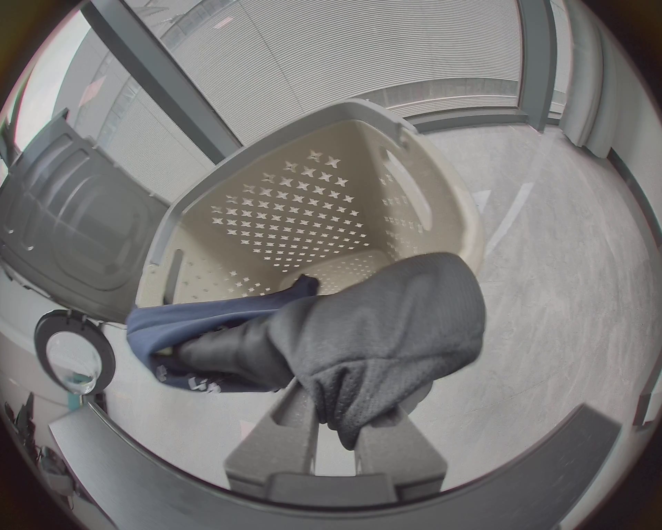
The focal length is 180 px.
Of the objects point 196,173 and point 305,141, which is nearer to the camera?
point 305,141

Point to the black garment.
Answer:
(372, 332)

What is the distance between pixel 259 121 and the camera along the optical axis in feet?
1.983

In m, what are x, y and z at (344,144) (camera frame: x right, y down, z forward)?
(0.017, -0.162, 0.214)

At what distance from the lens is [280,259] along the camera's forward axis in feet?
1.498

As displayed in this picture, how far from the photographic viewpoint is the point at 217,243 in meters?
0.338

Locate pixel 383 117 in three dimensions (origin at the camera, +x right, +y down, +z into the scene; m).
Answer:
(0.046, -0.130, 0.128)

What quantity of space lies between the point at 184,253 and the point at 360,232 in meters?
0.360

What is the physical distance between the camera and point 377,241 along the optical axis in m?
0.400

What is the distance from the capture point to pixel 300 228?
37.6 centimetres

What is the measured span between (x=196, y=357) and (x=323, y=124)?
12.12 inches

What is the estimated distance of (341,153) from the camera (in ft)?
0.749

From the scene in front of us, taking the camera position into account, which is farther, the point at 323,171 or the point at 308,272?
the point at 308,272

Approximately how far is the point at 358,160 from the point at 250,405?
0.636 meters

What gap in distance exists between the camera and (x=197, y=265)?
0.966 feet

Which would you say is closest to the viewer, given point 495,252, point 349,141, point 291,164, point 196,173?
point 349,141

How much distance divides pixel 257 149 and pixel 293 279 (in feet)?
1.153

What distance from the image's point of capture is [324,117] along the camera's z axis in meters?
0.186
